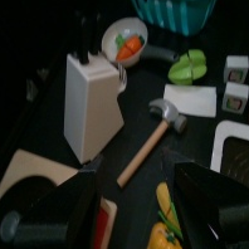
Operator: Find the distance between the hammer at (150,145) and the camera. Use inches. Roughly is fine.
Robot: About 14 in
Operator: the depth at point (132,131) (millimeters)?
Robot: About 385 mm
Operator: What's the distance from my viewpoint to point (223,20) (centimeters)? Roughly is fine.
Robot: About 44 cm
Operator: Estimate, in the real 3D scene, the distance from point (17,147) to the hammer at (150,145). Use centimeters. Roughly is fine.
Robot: About 30 cm
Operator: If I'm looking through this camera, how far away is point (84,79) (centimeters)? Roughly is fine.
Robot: About 30 cm
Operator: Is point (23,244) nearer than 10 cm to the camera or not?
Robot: Yep
